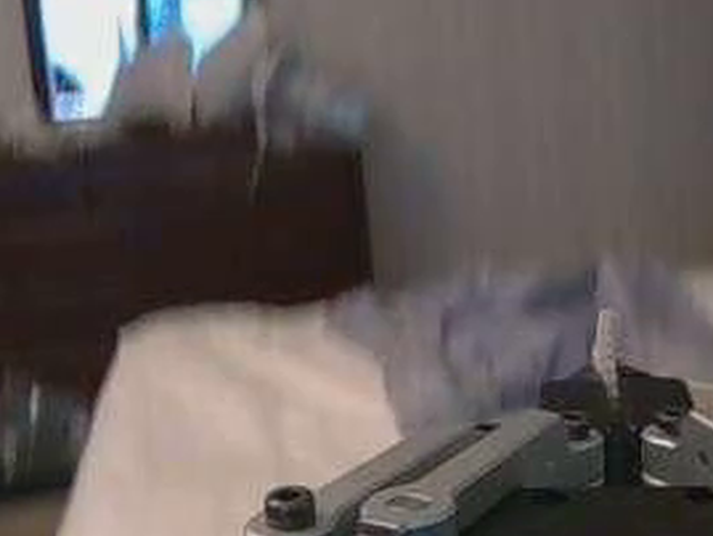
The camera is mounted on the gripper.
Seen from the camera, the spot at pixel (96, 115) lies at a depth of 318 cm.
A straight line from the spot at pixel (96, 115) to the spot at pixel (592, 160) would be 171 cm long.
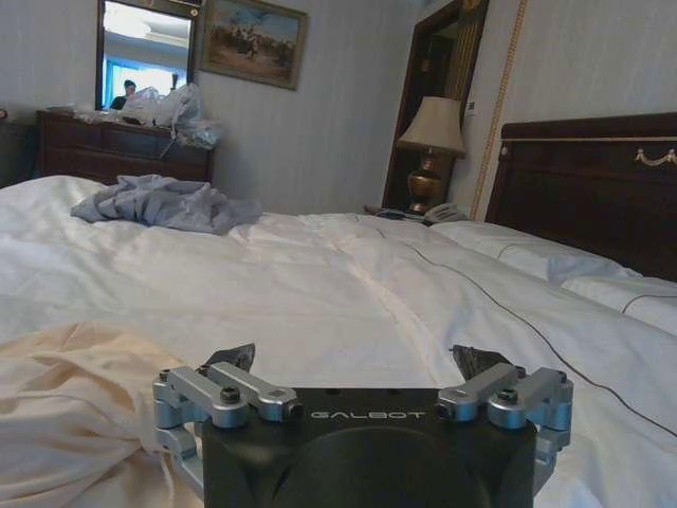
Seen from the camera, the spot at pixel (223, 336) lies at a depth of 60 cm.
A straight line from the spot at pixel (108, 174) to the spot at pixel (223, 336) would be 288 cm long.
